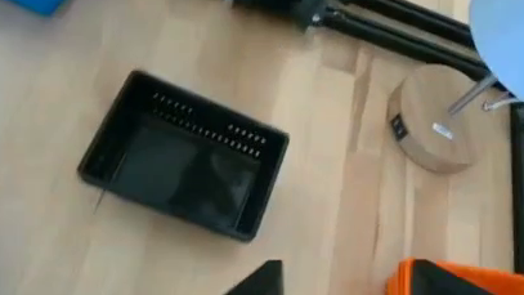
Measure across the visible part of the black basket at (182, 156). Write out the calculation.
Actual size ≈ 16.1 cm
Edges: (103, 122), (270, 191)
Size in pixels = sqrt((270 - 103)^2 + (191 - 122)^2) = 181 px
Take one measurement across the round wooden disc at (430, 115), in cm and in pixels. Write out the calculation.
Actual size ≈ 11.4 cm
Edges: (389, 105), (473, 127)
Size in pixels = sqrt((473 - 389)^2 + (127 - 105)^2) = 87 px
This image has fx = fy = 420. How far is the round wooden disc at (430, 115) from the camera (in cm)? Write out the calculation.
Distance = focal length * actual size / size in pixels = 420 * 11.4 / 87 = 55.0 cm
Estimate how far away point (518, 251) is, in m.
0.535
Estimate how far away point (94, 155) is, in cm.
35.4
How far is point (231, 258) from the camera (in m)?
0.424
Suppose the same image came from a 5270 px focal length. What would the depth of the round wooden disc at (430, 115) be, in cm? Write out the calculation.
Distance = focal length * actual size / size in pixels = 5270 * 11.4 / 87 = 690.6 cm
